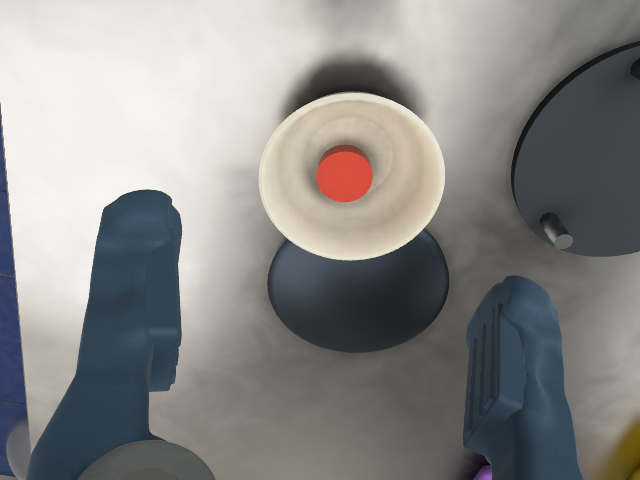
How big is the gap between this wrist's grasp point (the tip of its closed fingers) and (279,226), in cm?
19.6

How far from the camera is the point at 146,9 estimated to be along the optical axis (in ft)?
0.954

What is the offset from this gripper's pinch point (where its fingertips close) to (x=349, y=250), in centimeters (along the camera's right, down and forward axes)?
(1.6, 0.0, 20.8)

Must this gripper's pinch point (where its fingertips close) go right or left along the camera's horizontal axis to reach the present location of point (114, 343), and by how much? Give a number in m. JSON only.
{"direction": "left", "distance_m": 0.035}

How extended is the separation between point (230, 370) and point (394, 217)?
0.731 ft

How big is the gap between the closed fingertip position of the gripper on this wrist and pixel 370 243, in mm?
211

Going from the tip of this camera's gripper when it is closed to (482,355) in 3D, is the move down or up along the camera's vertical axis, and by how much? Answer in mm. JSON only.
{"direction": "down", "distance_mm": 18}

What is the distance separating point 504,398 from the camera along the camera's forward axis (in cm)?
9.1

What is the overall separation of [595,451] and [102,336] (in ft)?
1.855

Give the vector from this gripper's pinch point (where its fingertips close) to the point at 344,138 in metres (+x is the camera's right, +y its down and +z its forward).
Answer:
(0.013, -0.072, 0.201)

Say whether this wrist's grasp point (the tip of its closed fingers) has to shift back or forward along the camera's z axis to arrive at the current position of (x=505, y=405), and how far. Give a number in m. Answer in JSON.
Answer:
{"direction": "back", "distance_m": 0.032}

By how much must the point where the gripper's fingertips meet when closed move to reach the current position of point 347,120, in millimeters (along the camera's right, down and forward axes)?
(14, -82, 194)

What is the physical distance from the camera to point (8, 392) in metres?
1.790

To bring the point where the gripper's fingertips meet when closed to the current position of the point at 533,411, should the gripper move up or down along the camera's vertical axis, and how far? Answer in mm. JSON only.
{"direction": "down", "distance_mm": 23}

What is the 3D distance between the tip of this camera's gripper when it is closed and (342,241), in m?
0.213

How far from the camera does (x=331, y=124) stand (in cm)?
31.9

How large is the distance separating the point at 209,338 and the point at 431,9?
0.306 meters

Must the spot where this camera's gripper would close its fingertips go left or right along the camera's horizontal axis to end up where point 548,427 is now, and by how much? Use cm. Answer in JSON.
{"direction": "right", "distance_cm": 3.7}

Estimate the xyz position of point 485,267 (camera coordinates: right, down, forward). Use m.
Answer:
(0.126, 0.021, 0.386)

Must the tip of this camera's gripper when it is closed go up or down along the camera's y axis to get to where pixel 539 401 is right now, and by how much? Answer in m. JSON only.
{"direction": "down", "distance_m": 0.022}
